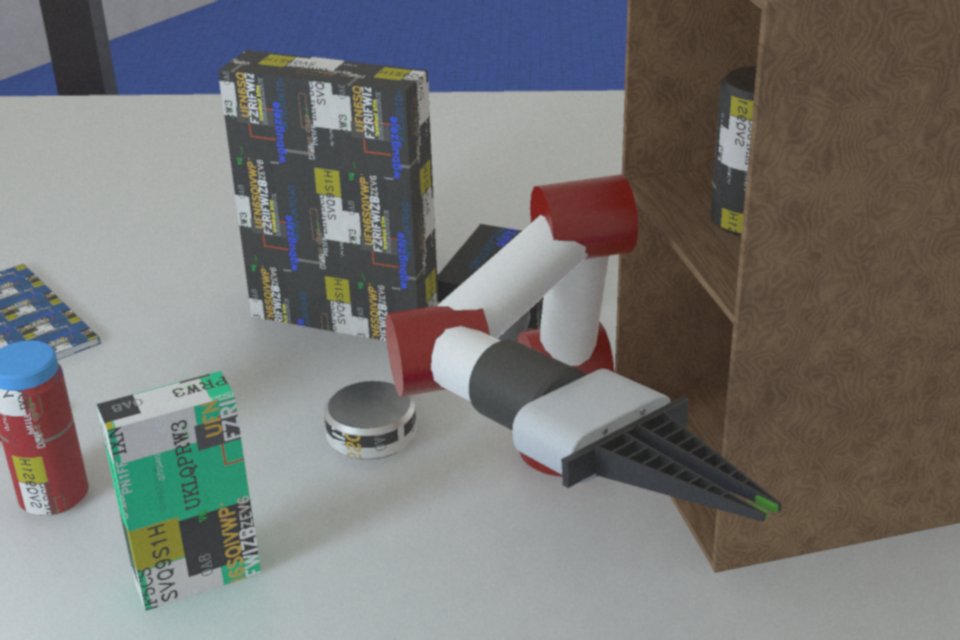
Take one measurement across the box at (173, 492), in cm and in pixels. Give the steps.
Actual size ~ 9.9 cm
Opposite edges: (118, 504), (246, 477)
Apparent size = sqrt((246 - 118)**2 + (504 - 477)**2) = 131 px
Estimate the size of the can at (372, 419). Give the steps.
Actual size ~ 8.2 cm
Opposite edges: (325, 423), (415, 417)
Apparent size = sqrt((415 - 325)**2 + (423 - 417)**2) = 90 px
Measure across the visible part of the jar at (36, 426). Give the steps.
Actual size ~ 15.5 cm
Opposite edges: (17, 342), (56, 513)
Apparent size = sqrt((56 - 17)**2 + (513 - 342)**2) = 175 px
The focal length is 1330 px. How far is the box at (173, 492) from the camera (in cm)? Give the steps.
Depth = focal length * actual size / apparent size = 1330 * 9.9 / 131 = 100.5 cm
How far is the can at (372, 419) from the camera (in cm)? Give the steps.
Depth = focal length * actual size / apparent size = 1330 * 8.2 / 90 = 121.2 cm
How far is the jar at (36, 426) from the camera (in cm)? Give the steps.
Depth = focal length * actual size / apparent size = 1330 * 15.5 / 175 = 117.8 cm
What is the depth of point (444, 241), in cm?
157.6
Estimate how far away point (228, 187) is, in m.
1.713
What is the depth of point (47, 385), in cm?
110.4
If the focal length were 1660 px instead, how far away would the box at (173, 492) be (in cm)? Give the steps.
Depth = focal length * actual size / apparent size = 1660 * 9.9 / 131 = 125.5 cm
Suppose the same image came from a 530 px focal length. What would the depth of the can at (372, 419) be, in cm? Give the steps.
Depth = focal length * actual size / apparent size = 530 * 8.2 / 90 = 48.3 cm
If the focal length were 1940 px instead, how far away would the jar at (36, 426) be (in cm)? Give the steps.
Depth = focal length * actual size / apparent size = 1940 * 15.5 / 175 = 171.8 cm
